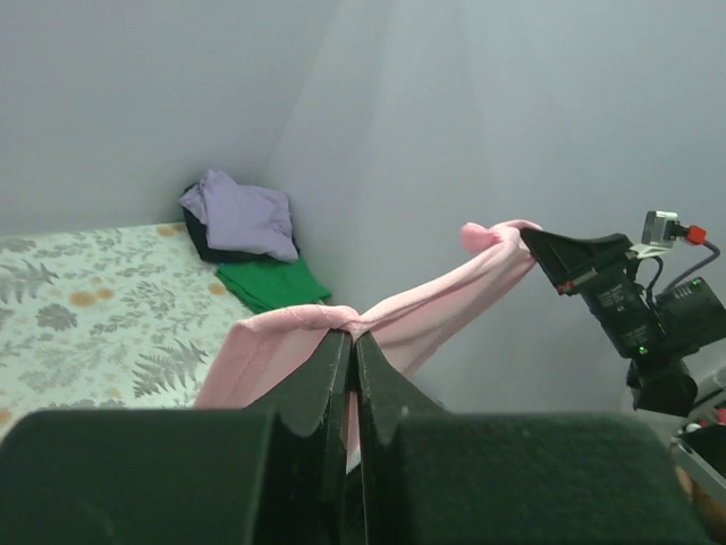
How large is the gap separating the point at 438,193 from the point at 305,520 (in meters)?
0.928

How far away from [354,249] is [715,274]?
0.697 meters

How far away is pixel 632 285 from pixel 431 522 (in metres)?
0.599

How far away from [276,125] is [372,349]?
1117 millimetres

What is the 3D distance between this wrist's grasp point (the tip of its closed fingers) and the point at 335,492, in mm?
88

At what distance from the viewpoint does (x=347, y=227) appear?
1.094 meters

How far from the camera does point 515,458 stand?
3.1cm

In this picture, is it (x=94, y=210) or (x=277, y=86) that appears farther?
(x=277, y=86)

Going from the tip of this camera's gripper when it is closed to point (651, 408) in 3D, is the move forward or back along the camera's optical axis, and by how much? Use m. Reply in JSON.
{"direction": "forward", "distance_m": 0.402}

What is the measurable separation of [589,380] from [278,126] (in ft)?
3.012

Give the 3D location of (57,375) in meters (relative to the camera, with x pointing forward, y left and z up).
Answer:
(0.660, 0.445, -0.148)

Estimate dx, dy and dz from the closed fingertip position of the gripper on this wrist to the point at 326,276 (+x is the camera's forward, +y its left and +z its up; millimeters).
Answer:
(1010, 71, 19)

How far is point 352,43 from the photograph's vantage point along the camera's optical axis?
1.005 meters

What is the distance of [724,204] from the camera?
0.667 metres

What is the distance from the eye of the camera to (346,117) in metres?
1.044

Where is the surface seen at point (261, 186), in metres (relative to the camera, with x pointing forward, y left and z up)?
(1.247, 0.260, 0.252)

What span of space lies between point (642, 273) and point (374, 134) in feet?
1.991

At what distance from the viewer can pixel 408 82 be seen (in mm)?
938

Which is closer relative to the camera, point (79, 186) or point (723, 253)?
point (723, 253)

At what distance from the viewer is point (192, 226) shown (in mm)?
1065

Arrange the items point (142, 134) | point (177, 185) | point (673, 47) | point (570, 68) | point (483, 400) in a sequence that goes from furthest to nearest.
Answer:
point (177, 185) → point (483, 400) → point (142, 134) → point (570, 68) → point (673, 47)

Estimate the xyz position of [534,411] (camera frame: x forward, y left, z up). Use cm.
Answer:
(90.2, -36.8, -27.5)

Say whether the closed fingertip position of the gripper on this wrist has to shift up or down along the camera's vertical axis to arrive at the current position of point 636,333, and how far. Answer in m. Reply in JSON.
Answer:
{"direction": "down", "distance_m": 0.050}

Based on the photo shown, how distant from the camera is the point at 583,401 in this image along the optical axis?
834 mm

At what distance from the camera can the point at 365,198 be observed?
3.445ft

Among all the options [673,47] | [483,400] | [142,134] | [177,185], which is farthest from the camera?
[177,185]

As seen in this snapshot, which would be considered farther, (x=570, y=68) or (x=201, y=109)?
(x=201, y=109)
